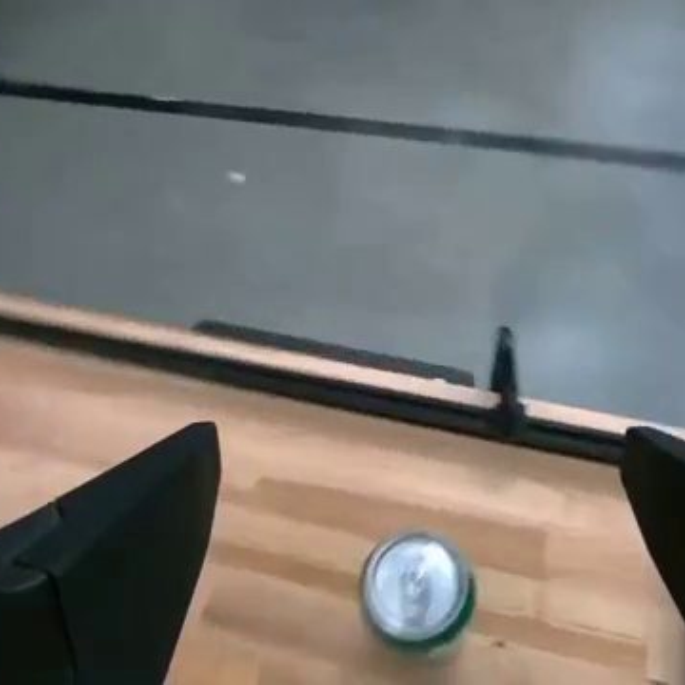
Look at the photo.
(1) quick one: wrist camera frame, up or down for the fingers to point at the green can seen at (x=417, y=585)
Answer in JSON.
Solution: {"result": "down"}
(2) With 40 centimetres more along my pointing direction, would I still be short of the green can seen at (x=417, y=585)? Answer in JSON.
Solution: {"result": false}
